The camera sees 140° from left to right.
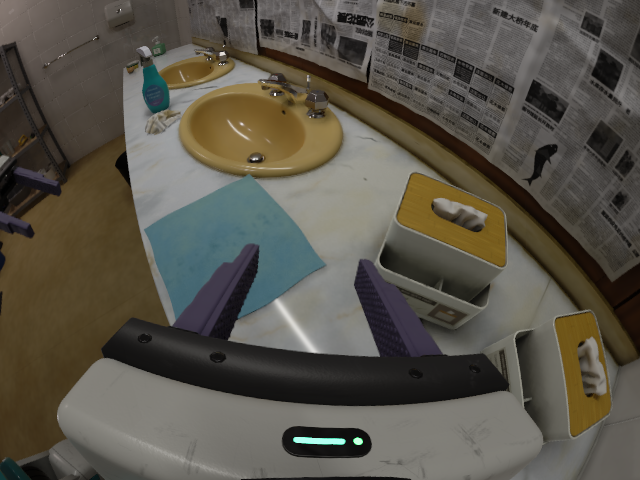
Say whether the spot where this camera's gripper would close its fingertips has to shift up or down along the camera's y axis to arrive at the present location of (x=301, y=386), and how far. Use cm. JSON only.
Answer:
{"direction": "down", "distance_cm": 1.7}

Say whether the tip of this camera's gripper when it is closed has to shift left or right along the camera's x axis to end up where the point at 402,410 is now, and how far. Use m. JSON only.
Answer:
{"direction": "right", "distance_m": 0.030}

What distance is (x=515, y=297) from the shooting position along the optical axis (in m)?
0.338

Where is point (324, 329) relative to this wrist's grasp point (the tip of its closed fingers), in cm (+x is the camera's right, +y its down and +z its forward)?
(1.5, 9.0, 10.4)

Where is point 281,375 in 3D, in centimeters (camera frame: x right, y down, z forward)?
(-1.0, 3.6, 6.3)

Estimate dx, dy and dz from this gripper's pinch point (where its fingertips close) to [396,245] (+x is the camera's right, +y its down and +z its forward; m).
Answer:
(0.096, -0.014, 0.081)

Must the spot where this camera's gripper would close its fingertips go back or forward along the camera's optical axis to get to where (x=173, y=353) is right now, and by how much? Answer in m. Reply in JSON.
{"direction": "back", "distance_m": 0.146}

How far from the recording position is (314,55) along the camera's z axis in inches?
24.48

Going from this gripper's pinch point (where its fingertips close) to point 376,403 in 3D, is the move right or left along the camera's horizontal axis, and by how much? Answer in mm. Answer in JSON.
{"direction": "right", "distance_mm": 24}

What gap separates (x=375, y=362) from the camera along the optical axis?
0.074m

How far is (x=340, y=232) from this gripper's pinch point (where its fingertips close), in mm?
201

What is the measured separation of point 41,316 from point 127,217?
943 millimetres

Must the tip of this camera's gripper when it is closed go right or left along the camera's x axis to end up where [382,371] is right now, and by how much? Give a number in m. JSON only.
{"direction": "right", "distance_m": 0.028}

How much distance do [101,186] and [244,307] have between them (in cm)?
222.0

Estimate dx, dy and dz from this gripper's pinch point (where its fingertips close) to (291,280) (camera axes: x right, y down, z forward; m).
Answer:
(-0.028, 0.033, 0.139)

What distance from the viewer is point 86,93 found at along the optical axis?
5.032ft

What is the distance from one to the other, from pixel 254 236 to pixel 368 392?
13.74 inches

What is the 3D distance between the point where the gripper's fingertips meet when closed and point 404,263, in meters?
0.148

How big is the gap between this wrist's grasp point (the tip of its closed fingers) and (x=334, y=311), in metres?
0.141

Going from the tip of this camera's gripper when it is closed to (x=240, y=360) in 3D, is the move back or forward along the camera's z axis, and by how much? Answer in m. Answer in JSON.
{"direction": "back", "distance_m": 0.142}
